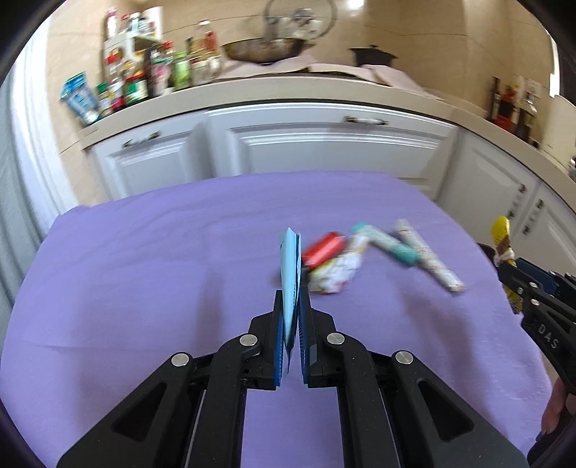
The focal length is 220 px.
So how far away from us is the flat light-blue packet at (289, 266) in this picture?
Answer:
About 0.118 m
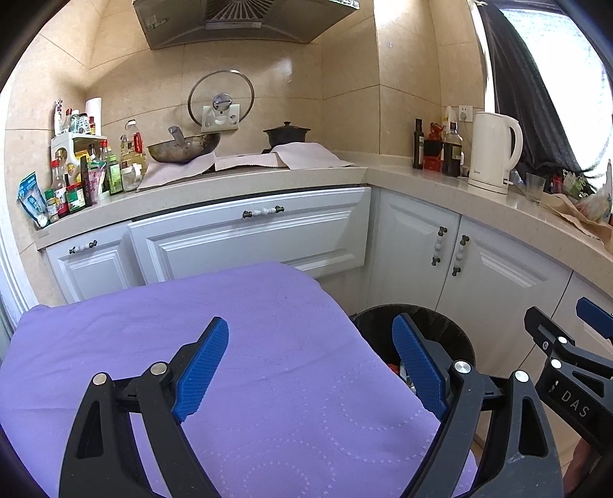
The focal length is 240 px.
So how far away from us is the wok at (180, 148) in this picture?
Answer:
About 0.655 m
